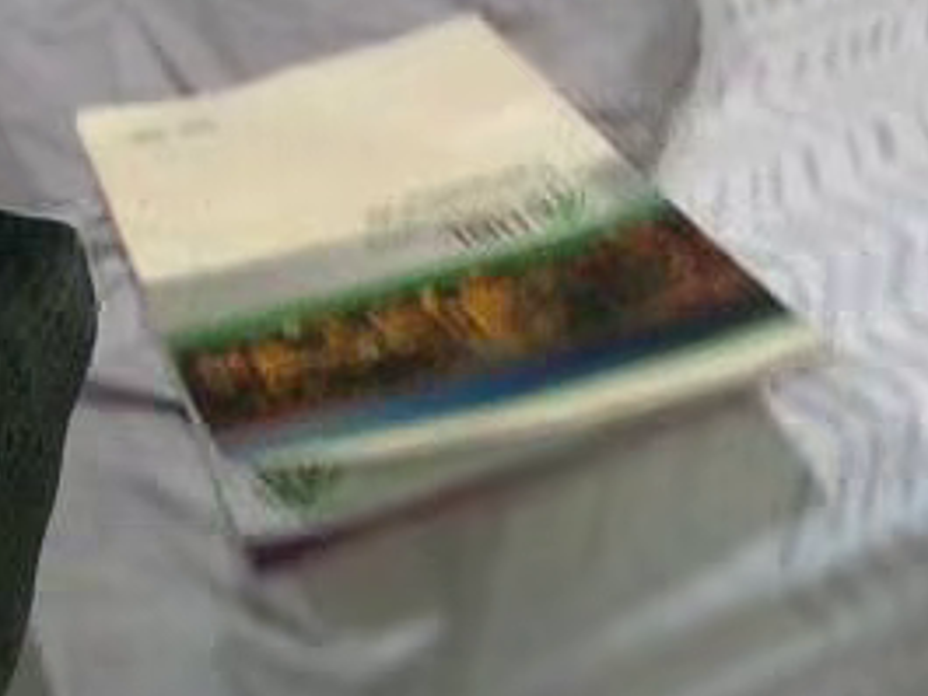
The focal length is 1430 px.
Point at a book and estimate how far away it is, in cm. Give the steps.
Position in the image: (407, 267)
Edge pixels: (165, 342), (631, 167)
Size in pixels = sqrt((631 - 165)^2 + (342 - 167)^2) = 498 px
True size ≈ 19.6 cm
Depth = focal length * true size / size in pixels = 1430 * 19.6 / 498 = 56.3 cm
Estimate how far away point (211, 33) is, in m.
0.725
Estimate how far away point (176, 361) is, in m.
0.481
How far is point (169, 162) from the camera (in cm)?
60.5
